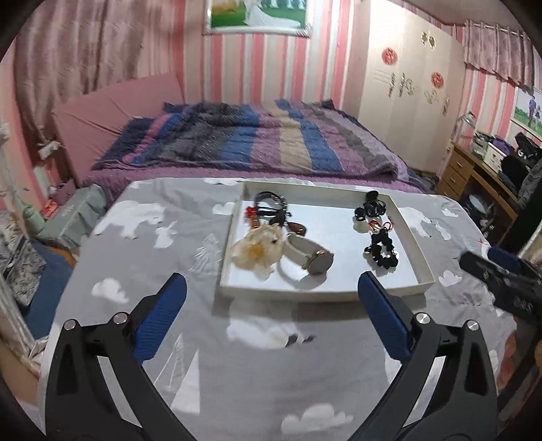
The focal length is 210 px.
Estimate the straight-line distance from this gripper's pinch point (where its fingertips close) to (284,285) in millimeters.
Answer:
168

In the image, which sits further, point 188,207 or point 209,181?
point 209,181

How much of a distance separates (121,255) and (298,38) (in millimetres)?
2855

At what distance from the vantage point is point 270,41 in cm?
193.3

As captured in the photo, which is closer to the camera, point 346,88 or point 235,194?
point 235,194

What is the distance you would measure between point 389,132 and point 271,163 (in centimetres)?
192.5

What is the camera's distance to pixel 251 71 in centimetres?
220.6

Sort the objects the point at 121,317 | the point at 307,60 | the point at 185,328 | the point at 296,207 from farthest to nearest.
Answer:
1. the point at 307,60
2. the point at 296,207
3. the point at 185,328
4. the point at 121,317

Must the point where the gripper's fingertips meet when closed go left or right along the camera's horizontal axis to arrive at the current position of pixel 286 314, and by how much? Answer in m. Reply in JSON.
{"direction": "right", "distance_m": 0.021}

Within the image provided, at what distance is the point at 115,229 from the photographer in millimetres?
329

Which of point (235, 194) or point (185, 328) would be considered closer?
point (185, 328)

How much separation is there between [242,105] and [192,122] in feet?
3.259

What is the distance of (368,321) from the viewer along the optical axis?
0.241 meters

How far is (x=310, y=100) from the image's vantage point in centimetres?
247.0

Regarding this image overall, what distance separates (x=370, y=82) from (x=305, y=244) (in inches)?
90.88

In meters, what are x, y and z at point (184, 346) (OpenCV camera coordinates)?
(-0.105, 0.157, 0.202)

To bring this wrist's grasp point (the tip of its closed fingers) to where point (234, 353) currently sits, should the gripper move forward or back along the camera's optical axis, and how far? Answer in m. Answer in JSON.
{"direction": "forward", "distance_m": 0.075}

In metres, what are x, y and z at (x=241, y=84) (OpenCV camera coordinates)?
(-0.384, -1.714, 2.331)

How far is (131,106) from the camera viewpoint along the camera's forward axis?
4.516ft

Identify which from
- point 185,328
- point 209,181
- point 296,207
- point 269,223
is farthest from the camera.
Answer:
point 209,181

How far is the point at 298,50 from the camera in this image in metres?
2.005

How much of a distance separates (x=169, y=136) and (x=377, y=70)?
2.156 meters

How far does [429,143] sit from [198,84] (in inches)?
126.53

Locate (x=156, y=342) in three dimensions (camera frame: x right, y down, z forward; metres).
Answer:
(-0.050, 0.055, 0.069)

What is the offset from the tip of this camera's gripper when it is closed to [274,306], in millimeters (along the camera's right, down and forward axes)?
(5, 83, 128)

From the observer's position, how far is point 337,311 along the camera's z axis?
0.839 feet

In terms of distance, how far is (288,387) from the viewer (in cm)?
17.7
